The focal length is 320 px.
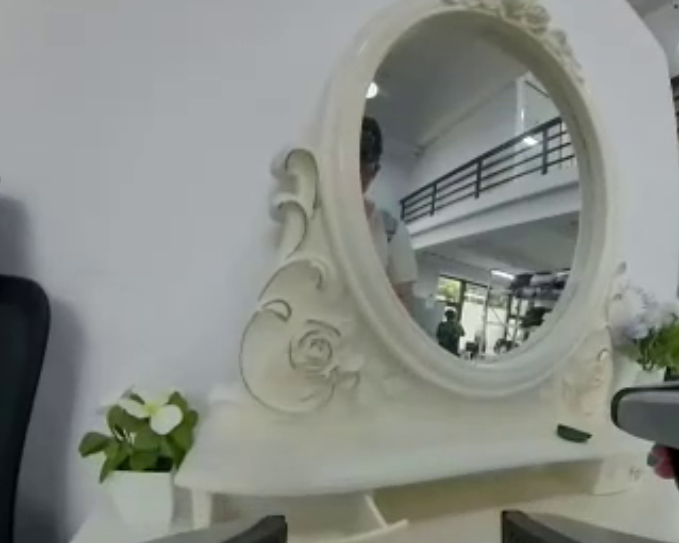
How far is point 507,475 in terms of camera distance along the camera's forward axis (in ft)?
1.246

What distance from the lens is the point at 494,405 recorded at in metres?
0.413

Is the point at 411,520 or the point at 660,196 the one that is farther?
the point at 660,196

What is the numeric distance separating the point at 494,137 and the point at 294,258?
41.0 cm

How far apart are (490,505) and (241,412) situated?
1.145ft

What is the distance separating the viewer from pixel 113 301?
42.0cm

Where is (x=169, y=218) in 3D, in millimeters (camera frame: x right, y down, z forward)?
(-236, -80, 443)

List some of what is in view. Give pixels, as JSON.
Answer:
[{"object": "drawer", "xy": [330, 531]}]

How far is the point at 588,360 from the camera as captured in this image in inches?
18.13

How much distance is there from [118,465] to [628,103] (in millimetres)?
1117

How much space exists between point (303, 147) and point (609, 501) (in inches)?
26.26

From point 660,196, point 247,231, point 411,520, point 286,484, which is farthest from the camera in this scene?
point 660,196

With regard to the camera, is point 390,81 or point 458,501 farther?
point 390,81

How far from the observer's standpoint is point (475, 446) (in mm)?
342

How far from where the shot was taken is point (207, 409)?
1.134 feet

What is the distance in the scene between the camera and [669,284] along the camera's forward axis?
23.11 inches

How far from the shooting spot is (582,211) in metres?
0.534

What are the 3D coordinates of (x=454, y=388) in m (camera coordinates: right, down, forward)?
(0.152, 0.153, 0.387)
